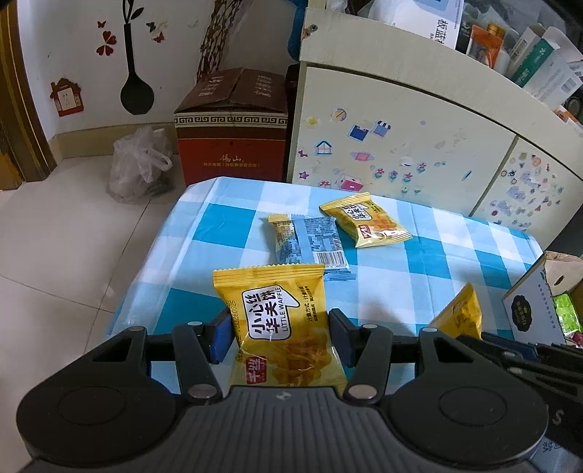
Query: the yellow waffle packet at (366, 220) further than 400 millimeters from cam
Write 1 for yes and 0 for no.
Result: 0
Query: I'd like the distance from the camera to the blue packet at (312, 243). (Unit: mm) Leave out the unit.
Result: 248
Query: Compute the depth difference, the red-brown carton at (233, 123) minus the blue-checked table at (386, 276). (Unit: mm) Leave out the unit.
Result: 193
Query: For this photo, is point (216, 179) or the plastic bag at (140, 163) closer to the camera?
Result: point (216, 179)
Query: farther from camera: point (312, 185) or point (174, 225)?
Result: point (312, 185)
